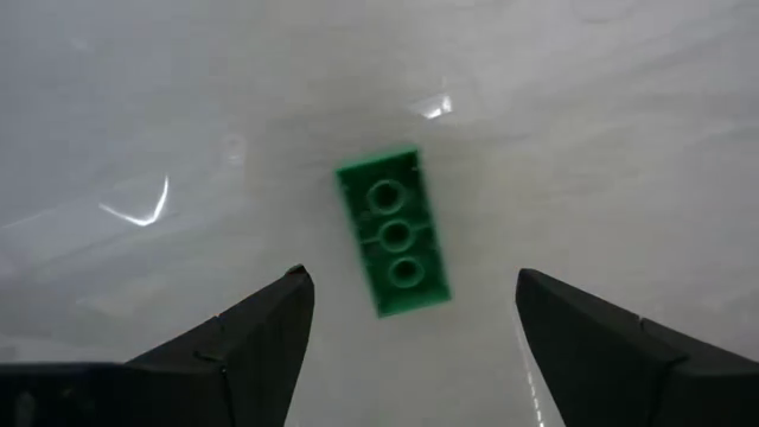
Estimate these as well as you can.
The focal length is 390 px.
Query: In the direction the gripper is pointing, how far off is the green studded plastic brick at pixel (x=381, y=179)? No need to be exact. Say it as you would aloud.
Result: four centimetres
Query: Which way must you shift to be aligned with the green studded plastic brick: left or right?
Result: left
